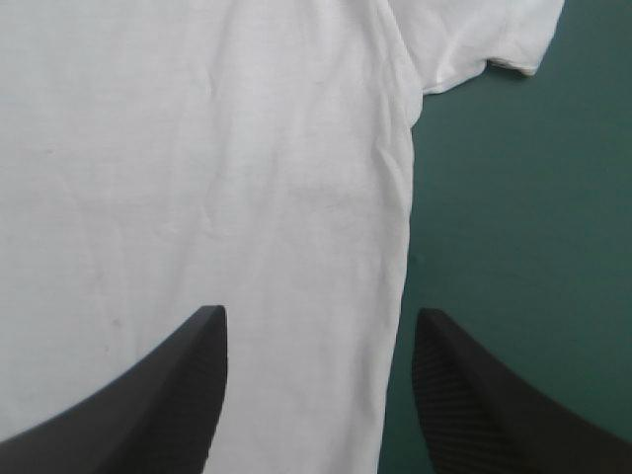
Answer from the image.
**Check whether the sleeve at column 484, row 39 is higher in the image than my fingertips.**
yes

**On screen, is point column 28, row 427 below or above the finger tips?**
below

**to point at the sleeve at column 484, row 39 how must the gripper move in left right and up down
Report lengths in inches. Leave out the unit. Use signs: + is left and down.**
(-3.2, -2.7)

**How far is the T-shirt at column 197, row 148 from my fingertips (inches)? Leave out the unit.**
6.2

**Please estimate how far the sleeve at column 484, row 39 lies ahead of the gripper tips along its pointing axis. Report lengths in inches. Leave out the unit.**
6.1

